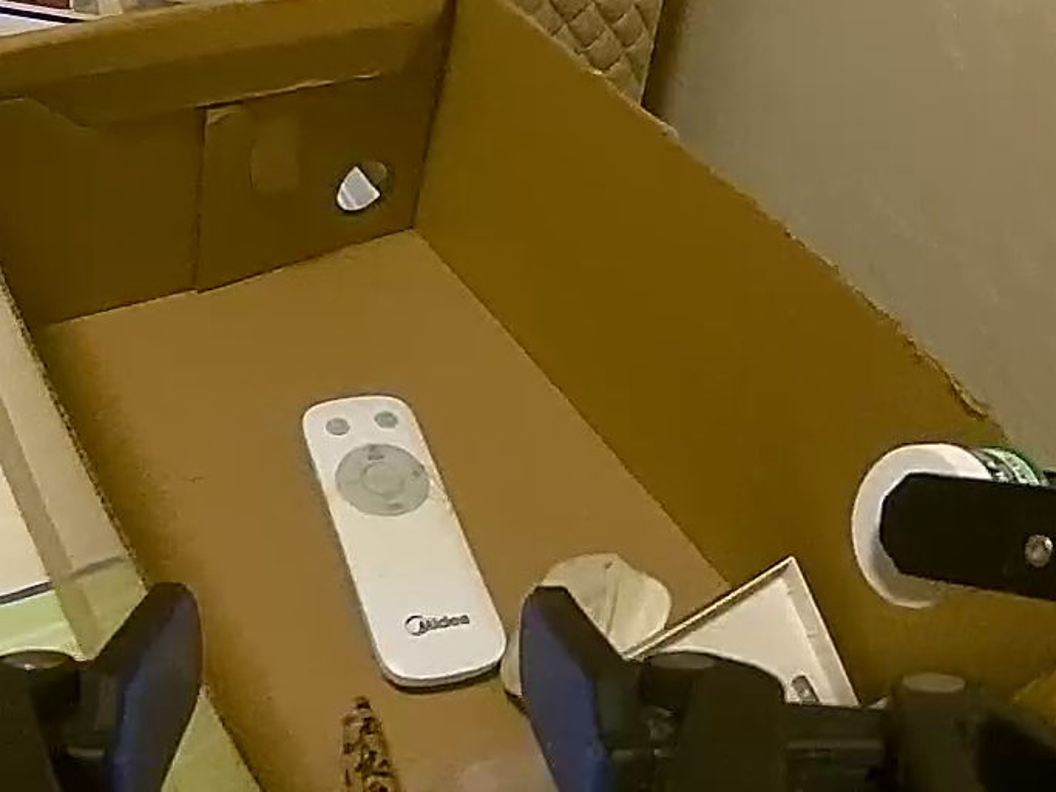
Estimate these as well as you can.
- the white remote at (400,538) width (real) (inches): 1.6
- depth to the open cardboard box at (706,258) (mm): 362
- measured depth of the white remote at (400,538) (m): 0.374
